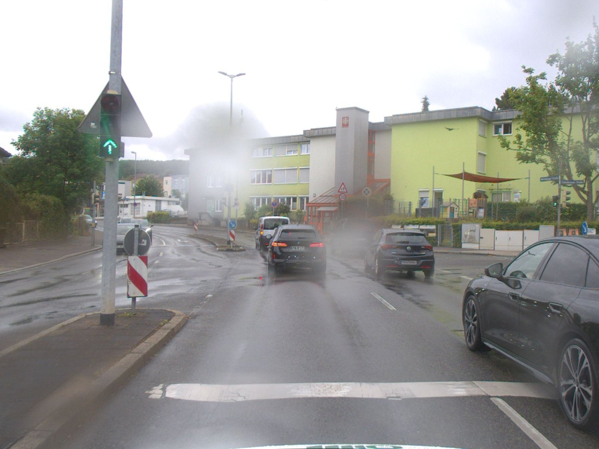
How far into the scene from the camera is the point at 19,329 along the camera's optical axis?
8892 millimetres

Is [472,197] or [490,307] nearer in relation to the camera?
[490,307]

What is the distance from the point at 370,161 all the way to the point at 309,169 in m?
8.36

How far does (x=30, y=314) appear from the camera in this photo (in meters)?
10.4

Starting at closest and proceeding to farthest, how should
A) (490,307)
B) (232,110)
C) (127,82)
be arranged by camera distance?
(490,307)
(127,82)
(232,110)

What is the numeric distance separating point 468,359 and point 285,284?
29.4 ft

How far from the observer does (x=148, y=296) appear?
931cm

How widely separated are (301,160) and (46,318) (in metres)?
64.0

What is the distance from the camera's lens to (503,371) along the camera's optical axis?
633cm

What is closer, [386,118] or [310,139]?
[386,118]

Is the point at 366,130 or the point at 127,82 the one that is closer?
the point at 127,82

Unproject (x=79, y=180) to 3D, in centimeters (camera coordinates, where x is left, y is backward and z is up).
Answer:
(1476, -4113, 280)

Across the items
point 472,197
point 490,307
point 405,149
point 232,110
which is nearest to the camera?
point 490,307

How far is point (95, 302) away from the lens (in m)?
9.11

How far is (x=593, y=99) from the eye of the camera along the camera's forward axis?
34.6 meters

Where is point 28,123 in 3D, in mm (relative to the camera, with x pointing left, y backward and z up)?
(18030, -41003, 6417)

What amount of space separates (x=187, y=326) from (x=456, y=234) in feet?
96.1

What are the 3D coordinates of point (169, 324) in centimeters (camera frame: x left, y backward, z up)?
(191, -898, -140)

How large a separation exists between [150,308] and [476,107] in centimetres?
4876

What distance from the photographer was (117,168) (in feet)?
27.3

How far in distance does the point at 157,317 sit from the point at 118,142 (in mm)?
2770

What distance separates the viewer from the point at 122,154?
8.35 meters

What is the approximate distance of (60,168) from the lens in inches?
1557
